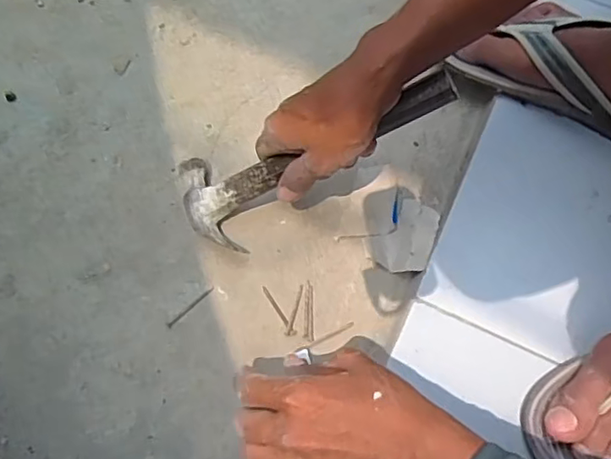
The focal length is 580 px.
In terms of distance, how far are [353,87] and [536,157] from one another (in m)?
0.230

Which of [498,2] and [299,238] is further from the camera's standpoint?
[299,238]

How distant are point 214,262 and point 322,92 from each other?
0.613 ft

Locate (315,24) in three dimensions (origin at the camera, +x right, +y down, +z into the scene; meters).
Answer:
(0.011, -0.226, 0.637)

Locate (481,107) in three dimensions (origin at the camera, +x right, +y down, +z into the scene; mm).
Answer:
(176, -122, 581)

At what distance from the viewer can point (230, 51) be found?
610 mm

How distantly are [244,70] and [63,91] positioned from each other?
183 millimetres

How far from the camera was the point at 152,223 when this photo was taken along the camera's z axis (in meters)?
0.530

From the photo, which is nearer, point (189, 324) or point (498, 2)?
point (498, 2)

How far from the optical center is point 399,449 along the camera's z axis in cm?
35.5

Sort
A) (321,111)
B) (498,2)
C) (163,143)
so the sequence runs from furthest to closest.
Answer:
(163,143) → (321,111) → (498,2)

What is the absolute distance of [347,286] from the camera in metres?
0.515

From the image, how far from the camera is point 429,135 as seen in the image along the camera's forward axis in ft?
1.892

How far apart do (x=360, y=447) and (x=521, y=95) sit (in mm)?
368

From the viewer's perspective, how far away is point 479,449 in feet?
1.106

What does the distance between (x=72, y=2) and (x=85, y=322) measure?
36.1 centimetres

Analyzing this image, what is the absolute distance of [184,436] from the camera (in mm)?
457

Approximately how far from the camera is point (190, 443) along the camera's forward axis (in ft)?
1.493

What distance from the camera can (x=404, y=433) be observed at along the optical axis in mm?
356

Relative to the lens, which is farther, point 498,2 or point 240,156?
point 240,156

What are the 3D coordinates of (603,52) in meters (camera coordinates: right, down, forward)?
(0.260, -0.154, 0.504)

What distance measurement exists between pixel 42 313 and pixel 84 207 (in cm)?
10.4

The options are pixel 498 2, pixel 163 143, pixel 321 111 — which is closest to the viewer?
pixel 498 2
